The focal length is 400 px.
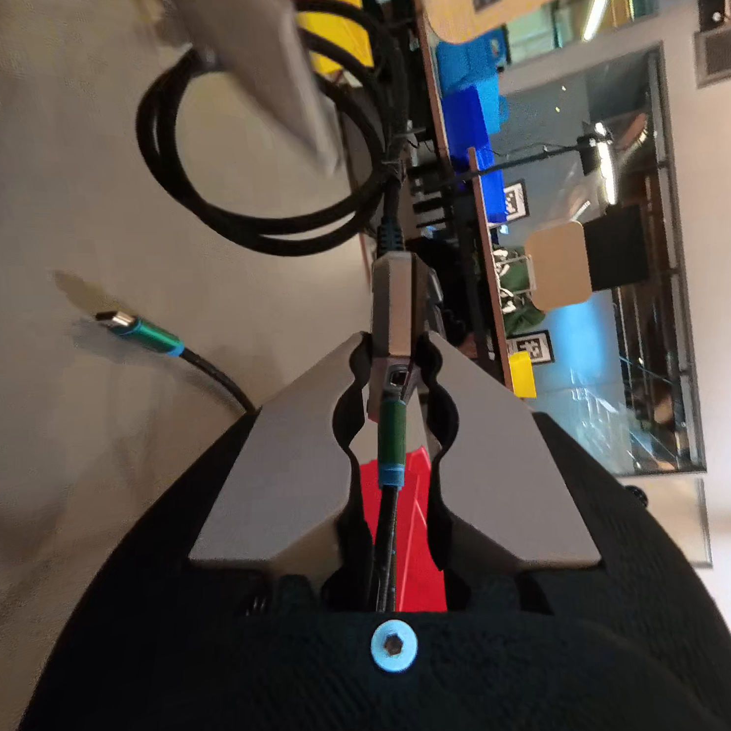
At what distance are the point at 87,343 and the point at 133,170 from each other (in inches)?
4.26

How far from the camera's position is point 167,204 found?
0.855 ft

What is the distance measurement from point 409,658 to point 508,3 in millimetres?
720

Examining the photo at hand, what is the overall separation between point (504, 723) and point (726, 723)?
1.06 inches

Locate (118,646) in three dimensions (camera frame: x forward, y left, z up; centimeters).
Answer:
(5.6, 3.3, -3.8)

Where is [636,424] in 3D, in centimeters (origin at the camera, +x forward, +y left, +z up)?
(358.6, -262.5, -57.4)

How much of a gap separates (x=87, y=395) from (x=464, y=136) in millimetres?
1973

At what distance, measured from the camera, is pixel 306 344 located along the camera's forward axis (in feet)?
1.296

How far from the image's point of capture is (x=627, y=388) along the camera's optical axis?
357.7cm

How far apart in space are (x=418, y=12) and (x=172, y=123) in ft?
6.729

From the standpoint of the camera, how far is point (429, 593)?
418 millimetres

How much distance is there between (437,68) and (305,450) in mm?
2428

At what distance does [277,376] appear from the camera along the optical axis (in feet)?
1.120

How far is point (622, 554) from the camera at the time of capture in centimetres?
6.0

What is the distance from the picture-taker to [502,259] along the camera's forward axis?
215.0 centimetres

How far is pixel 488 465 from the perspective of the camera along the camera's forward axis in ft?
0.258

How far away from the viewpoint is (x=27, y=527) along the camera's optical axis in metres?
0.167

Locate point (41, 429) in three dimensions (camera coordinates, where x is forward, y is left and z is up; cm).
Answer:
(17.7, 13.3, -2.7)
